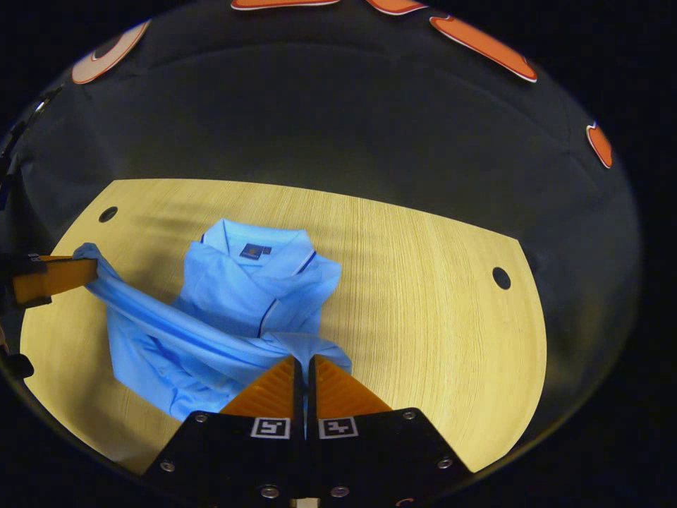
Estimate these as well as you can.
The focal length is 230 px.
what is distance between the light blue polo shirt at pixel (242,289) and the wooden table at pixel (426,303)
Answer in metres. 0.249 m
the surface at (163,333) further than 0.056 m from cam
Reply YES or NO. YES
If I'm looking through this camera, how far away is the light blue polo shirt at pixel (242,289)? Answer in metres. 0.251 m
